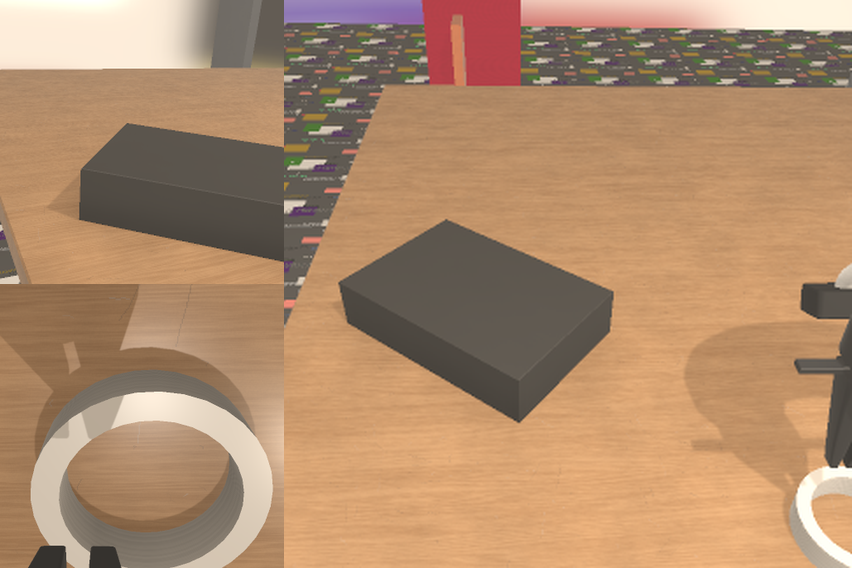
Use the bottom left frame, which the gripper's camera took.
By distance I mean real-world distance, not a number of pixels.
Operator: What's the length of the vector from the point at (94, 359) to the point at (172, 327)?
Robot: Roughly 3.4 cm.
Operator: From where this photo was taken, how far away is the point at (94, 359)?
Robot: Roughly 15.5 cm.
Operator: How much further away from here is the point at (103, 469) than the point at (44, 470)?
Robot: Roughly 3.0 cm.
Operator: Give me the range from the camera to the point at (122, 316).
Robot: Roughly 14.8 cm.
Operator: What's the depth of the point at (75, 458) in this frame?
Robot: Roughly 17.6 cm.
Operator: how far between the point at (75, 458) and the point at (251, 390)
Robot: Roughly 8.3 cm.
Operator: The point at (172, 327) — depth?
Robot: Roughly 15.0 cm.
